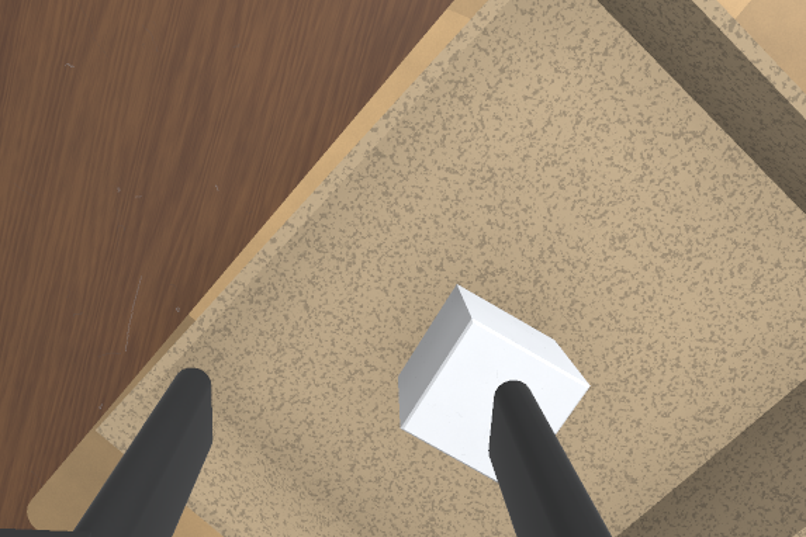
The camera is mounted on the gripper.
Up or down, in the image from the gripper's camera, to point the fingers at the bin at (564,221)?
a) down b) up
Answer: b) up
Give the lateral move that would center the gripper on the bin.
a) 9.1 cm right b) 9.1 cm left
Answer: a) 9.1 cm right
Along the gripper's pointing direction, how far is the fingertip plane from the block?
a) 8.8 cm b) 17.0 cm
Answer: a) 8.8 cm
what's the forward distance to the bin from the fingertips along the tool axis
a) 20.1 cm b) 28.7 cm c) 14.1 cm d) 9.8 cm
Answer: c) 14.1 cm
